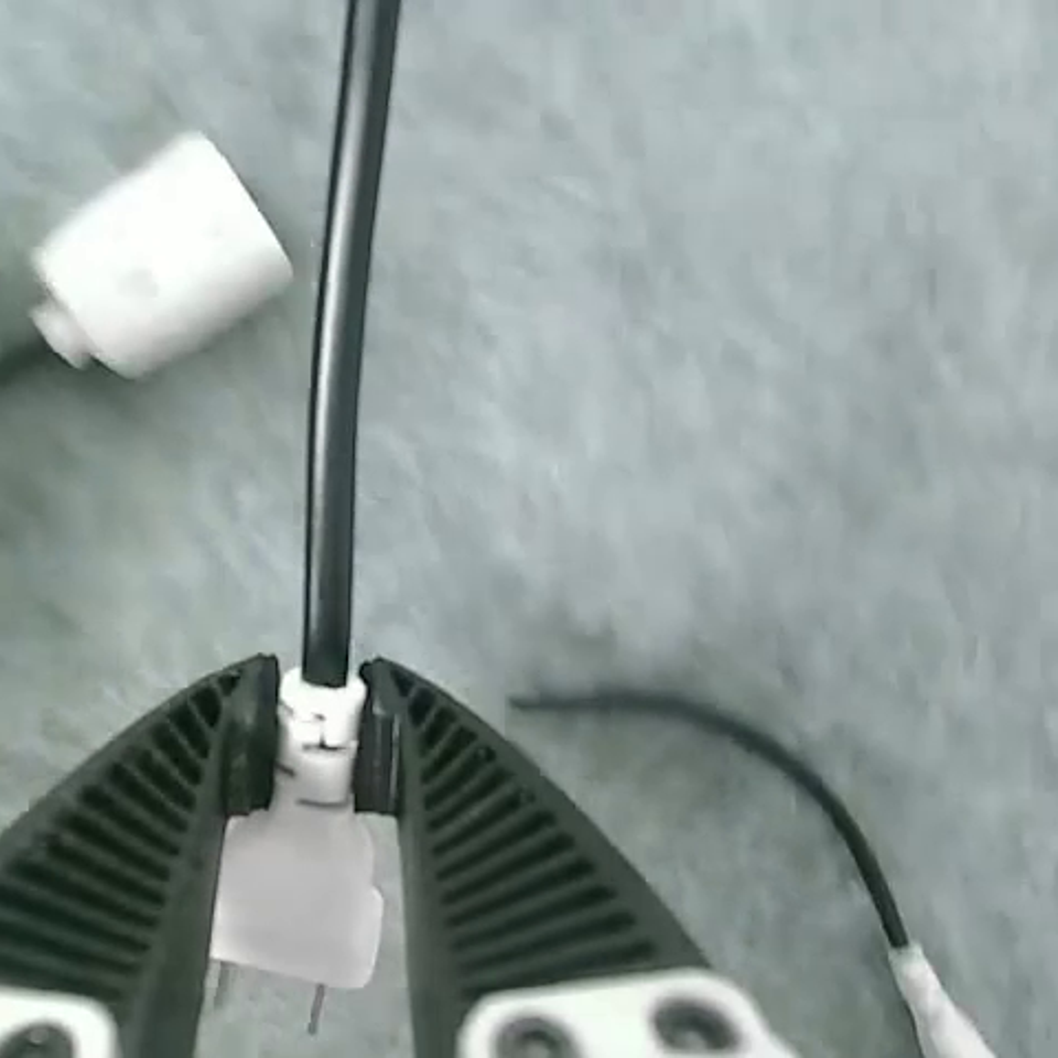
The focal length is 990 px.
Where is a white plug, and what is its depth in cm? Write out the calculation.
Position in the image: (166, 258)
Edges: (47, 339), (249, 201)
Size in the image = √((249 - 47)² + (339 - 201)²) = 245 px
Actual size ≈ 5.5 cm
Depth = focal length · actual size / size in the image = 990 · 5.5 / 245 = 22.2 cm
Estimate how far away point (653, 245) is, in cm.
25.6
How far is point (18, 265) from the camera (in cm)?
23.5
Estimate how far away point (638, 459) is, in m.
0.25
